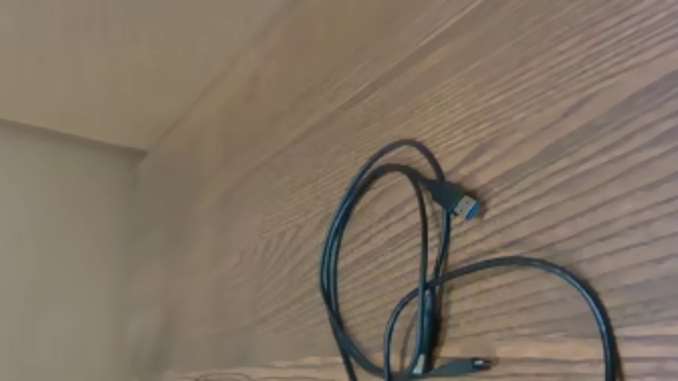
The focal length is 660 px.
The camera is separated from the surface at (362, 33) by 56.5 cm.
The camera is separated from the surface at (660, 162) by 32.4 cm.
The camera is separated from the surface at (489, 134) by 42.0 cm.
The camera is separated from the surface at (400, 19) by 52.1 cm.
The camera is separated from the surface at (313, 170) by 60.1 cm.
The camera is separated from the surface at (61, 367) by 101.7 cm.
